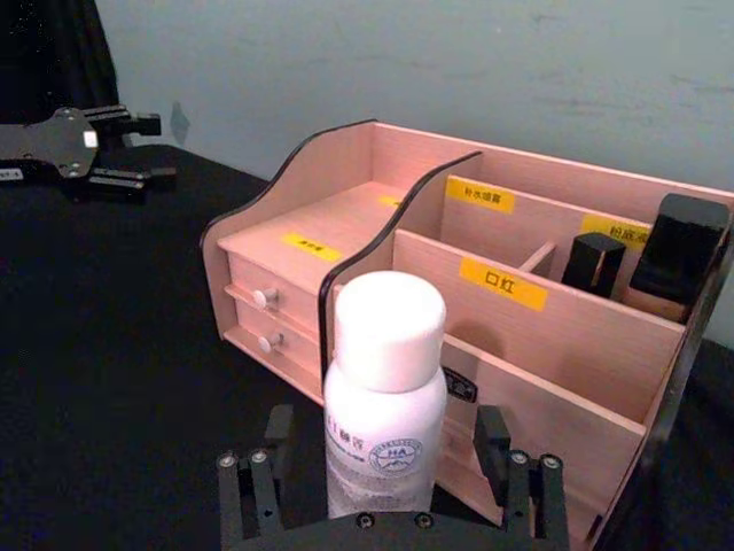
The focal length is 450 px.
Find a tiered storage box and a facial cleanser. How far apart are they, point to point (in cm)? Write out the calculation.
Tiered storage box: at (344, 218), depth ≈ 34.9 cm
Facial cleanser: at (384, 397), depth ≈ 14.2 cm
Offset in the image plane ≈ 8.5 cm
Depth offset = 34.9 − 14.2 = 20.7 cm
Distance = √(offset in the image plane² + depth offset²) = √(8.5² + 20.7²) = 22.4 cm
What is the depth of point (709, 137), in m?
0.317
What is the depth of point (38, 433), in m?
0.272
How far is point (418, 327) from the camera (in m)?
0.133
